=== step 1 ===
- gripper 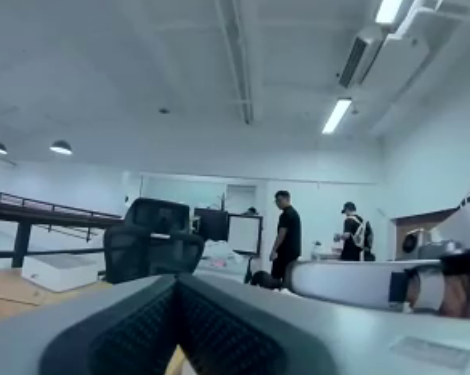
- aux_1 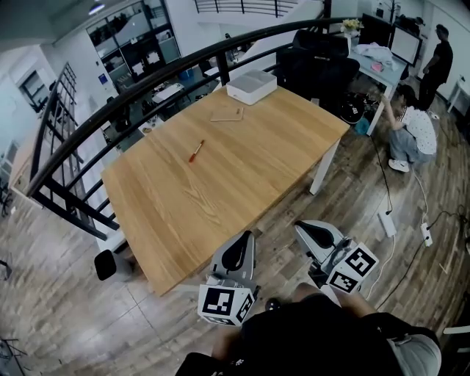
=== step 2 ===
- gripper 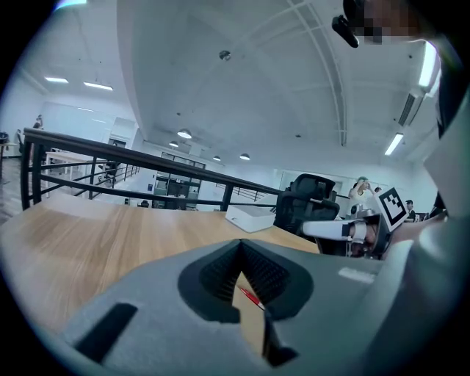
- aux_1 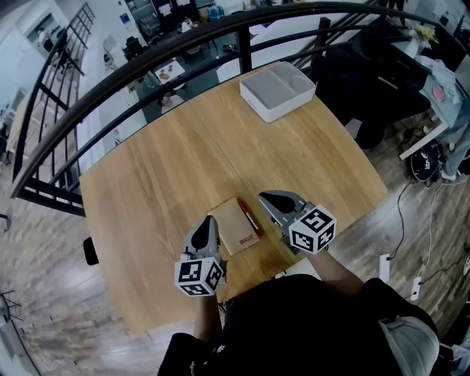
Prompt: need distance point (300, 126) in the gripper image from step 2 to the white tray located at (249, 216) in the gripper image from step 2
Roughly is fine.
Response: The vector from point (300, 126) in the gripper image from step 2 to the white tray located at (249, 216) in the gripper image from step 2 has a length of 14ft.

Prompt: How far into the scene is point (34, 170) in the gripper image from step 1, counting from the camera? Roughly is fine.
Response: From where the picture was taken, point (34, 170) in the gripper image from step 1 is about 16ft away.

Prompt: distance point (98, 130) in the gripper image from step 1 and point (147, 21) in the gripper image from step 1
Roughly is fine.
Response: The real-world distance between point (98, 130) in the gripper image from step 1 and point (147, 21) in the gripper image from step 1 is approximately 12ft.

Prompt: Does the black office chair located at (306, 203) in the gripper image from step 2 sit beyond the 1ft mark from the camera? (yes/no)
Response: Yes.

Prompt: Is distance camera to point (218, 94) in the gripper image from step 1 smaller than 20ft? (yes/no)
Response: Yes.

